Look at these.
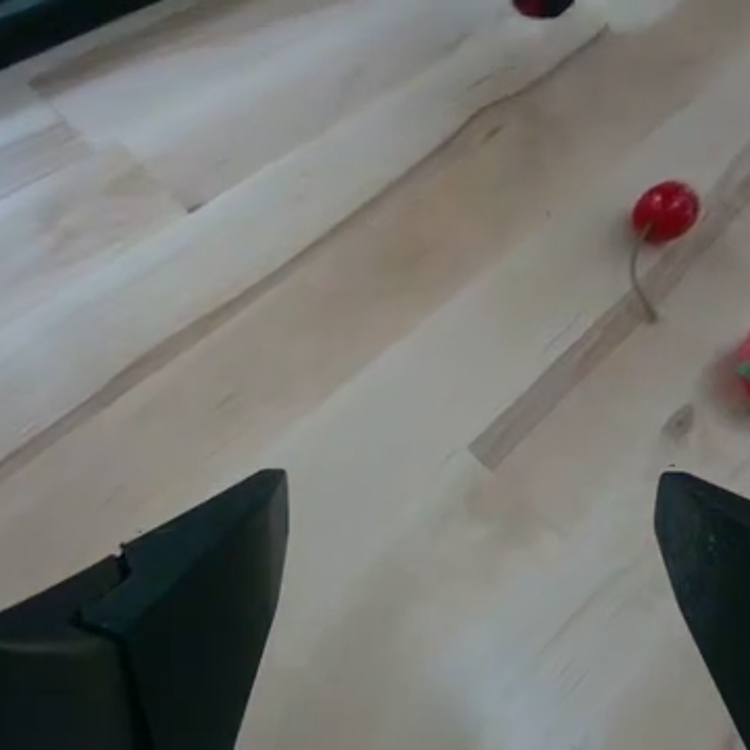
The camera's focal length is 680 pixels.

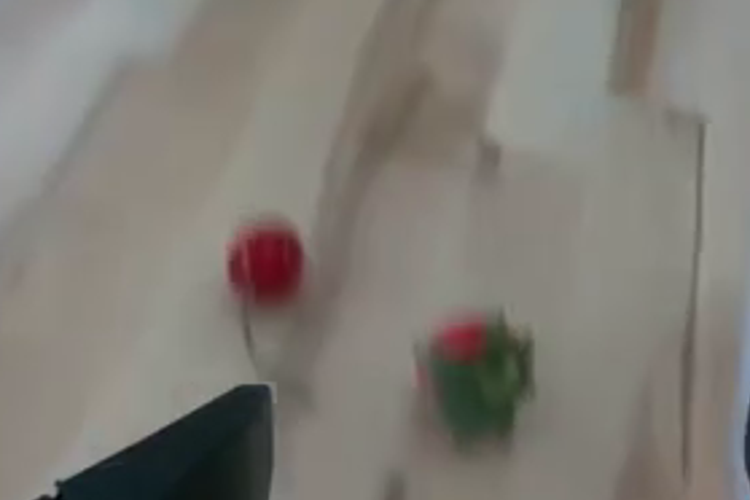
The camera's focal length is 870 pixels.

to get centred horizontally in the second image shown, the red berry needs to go right.
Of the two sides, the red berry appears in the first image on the right.
